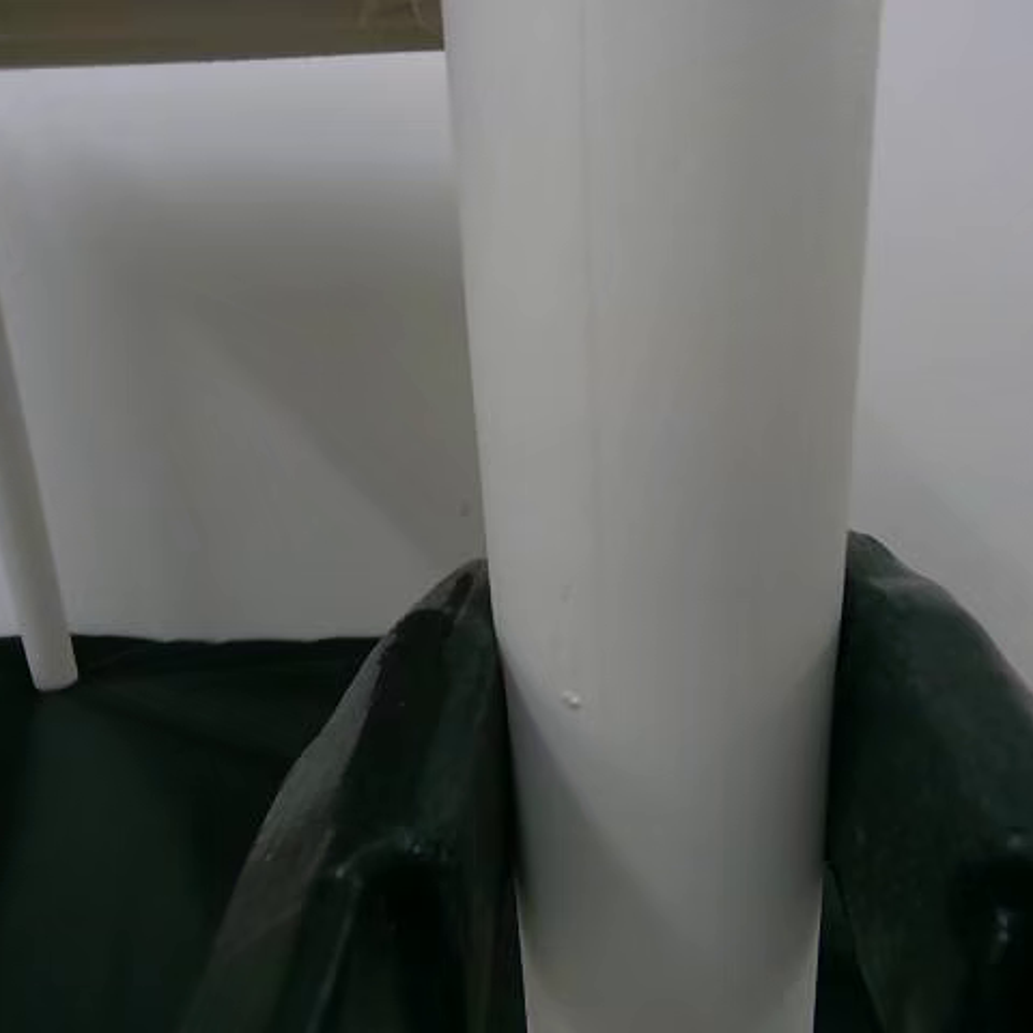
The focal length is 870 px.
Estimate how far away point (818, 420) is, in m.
0.067
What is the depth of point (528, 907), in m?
0.080
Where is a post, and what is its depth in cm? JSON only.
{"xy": [666, 151], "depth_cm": 6.1}
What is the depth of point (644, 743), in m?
0.071
